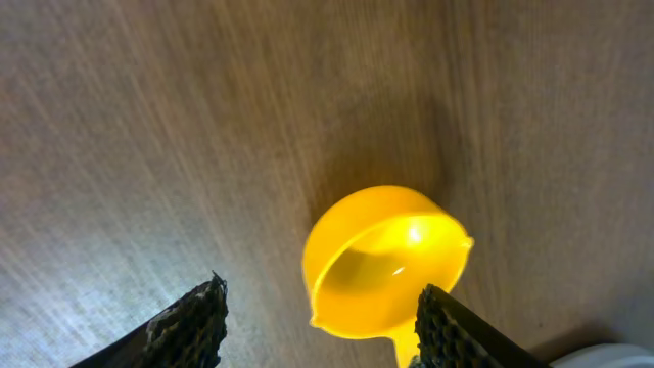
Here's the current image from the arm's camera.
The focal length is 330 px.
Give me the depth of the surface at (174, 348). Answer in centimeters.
About 6.5cm from the camera.

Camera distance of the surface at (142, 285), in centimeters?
Approximately 13.4cm.

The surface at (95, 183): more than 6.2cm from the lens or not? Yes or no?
Yes

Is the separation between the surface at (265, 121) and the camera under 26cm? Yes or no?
Yes

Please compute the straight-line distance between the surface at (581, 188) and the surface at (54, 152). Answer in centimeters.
Looks like 24.4cm.

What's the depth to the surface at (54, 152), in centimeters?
It's roughly 10.9cm from the lens.

